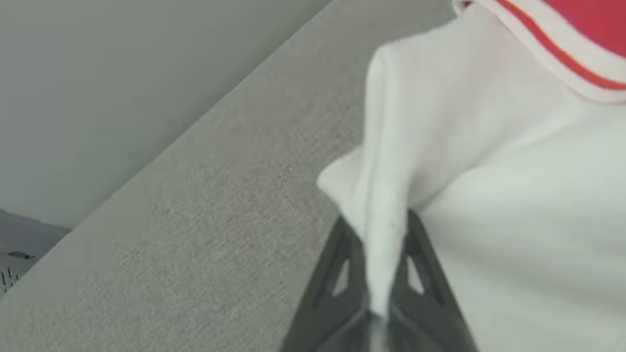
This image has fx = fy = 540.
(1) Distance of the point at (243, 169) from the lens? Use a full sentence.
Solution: Measured from the camera, the point at (243, 169) is 26.7 cm away.
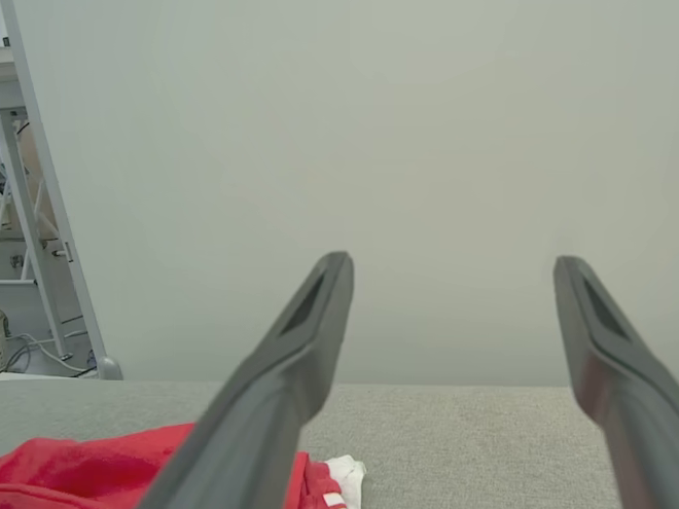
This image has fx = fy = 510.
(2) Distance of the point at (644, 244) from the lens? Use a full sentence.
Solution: Measured from the camera, the point at (644, 244) is 54.1 cm away.
